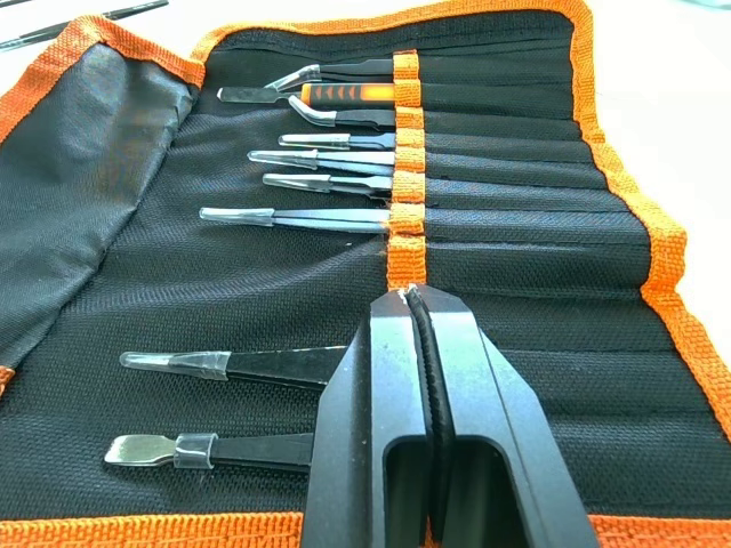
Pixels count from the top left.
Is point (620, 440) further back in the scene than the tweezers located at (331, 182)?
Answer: no
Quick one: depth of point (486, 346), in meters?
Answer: 0.073
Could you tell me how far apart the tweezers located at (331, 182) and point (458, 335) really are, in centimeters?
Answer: 9.1
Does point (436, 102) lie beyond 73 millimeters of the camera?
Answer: yes
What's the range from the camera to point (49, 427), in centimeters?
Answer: 10.3
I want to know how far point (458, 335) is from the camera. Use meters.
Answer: 0.075
